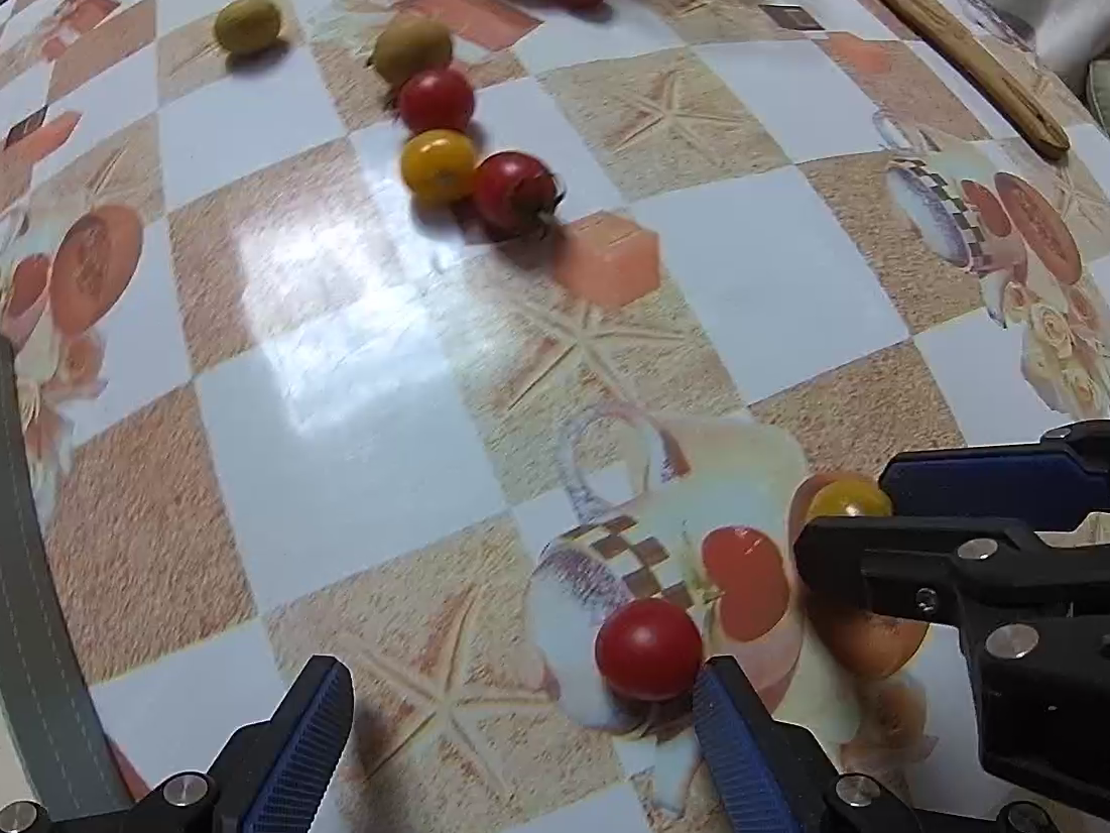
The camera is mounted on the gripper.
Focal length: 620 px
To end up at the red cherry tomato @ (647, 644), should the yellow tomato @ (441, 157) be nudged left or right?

right

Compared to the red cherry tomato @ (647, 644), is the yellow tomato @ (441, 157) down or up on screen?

up

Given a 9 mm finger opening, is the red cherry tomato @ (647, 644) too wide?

yes

